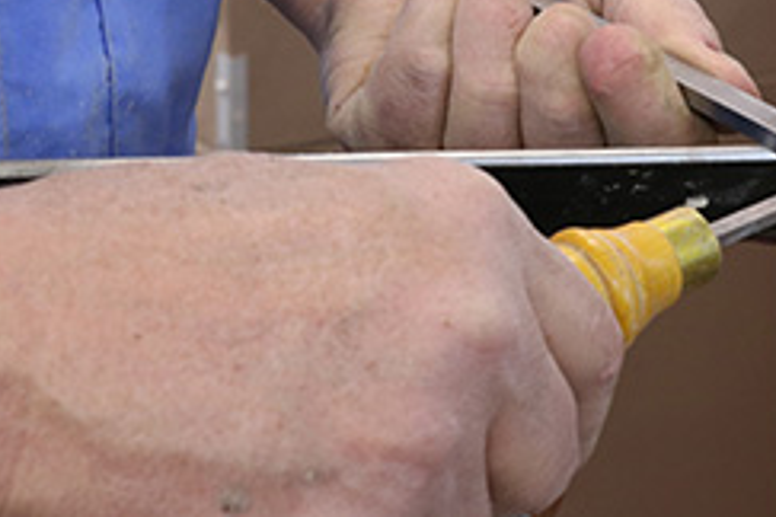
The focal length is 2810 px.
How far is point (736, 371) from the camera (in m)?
2.429
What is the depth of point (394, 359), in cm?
95.0
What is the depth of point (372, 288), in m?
0.954
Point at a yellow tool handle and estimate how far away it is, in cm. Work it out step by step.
Position in the image: (643, 263)
Edges: (579, 269), (720, 250)
Size in the image = √((720 - 579)² + (269 - 250)²) = 142 px
Physical size ≈ 5.3 cm
Distance from the camera = focal length × physical size / size in the image = 2810 × 5.3 / 142 = 104.9 cm
